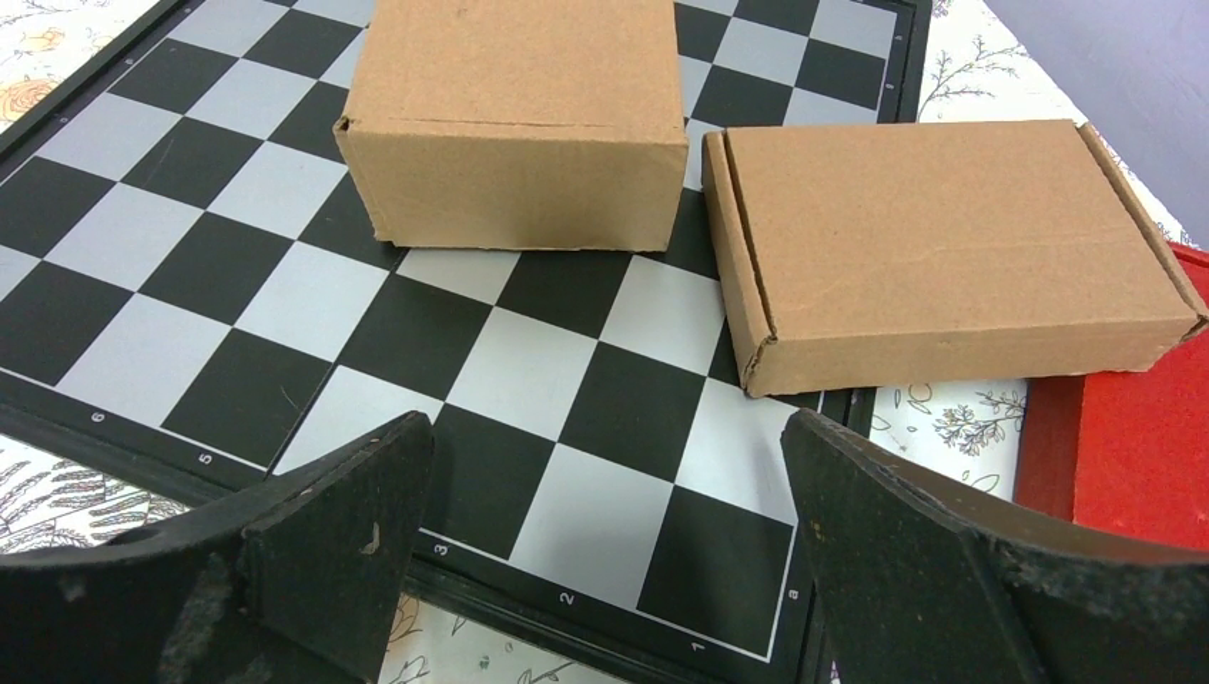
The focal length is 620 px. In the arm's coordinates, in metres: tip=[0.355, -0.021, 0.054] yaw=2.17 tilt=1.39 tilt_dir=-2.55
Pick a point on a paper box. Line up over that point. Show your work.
Paper box: at (1114, 445)
Going straight down, the gripper lands at: (603, 465)
Error right in the picture: about 0.153 m
Error up in the picture: about 0.007 m
Picture right, in the arm's axes = (cos(yaw), sin(yaw)) = (cos(2.17), sin(2.17)) = (-0.564, 0.826)
Picture up, in the arm's axes = (-sin(yaw), cos(yaw)) = (-0.826, -0.564)
Move = error right * picture right + error up * picture up = 0.153 * (-0.564, 0.826) + 0.007 * (-0.826, -0.564) = (-0.092, 0.122) m
Target = tip + move = (0.355, -0.021) + (-0.092, 0.122) = (0.263, 0.101) m
Length of the move = sqrt((-0.092)^2 + 0.122^2) = 0.153 m
Already lined up (within 0.02 m)? 0.153 >= 0.02, so no
